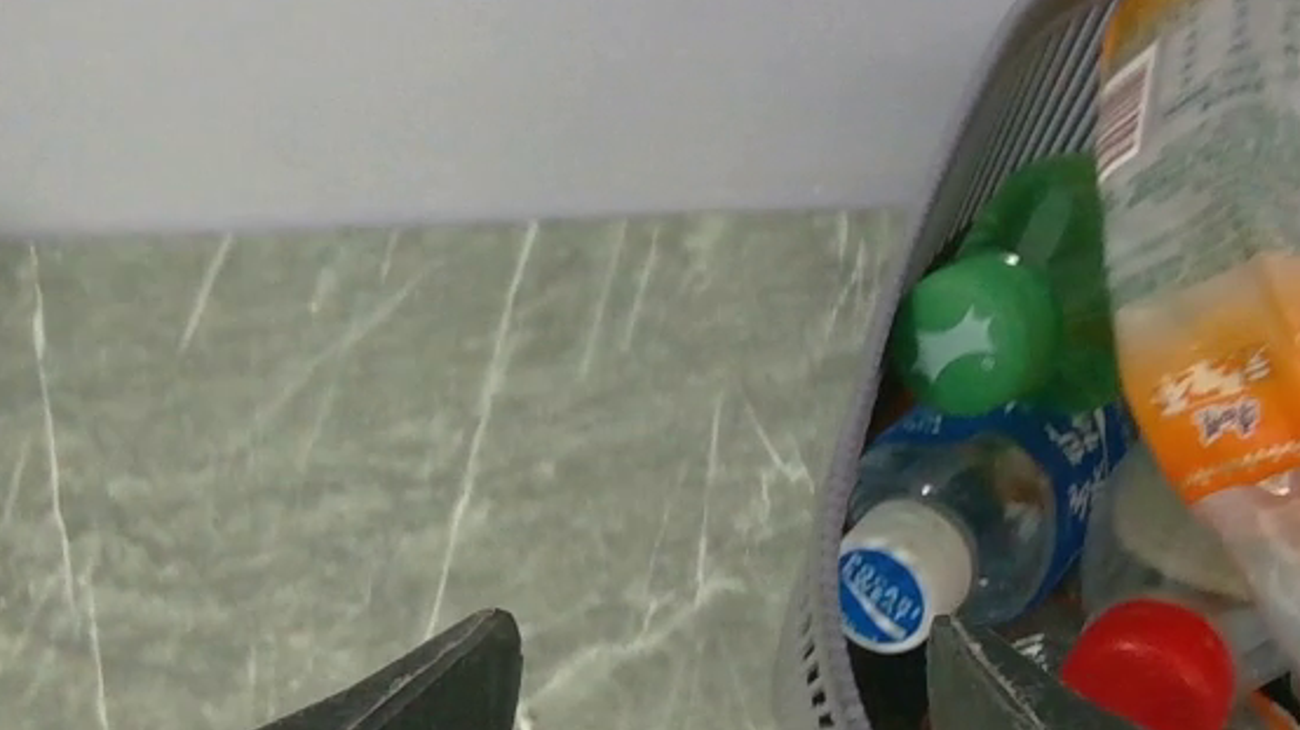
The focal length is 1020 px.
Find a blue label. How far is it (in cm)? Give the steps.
Location: (878, 585)
Opposite edges: (881, 552), (881, 644)
Span in the image = 644 − 552 = 92 px
Actual span ≈ 2.1 cm
Distance from the camera = focal length × actual span / span in the image = 1020 × 2.1 / 92 = 23.3 cm
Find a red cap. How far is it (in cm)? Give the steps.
Location: (1148, 667)
Opposite edges: (1088, 630), (1233, 702)
Span in the image = √((1233 − 1088)² + (702 − 630)²) = 162 px
Actual span ≈ 3.0 cm
Distance from the camera = focal length × actual span / span in the image = 1020 × 3.0 / 162 = 18.9 cm
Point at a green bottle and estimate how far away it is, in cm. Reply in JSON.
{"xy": [1003, 320], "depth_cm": 20.0}
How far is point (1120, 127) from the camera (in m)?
0.207
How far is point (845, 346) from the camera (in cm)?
52.3
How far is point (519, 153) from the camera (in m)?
0.479
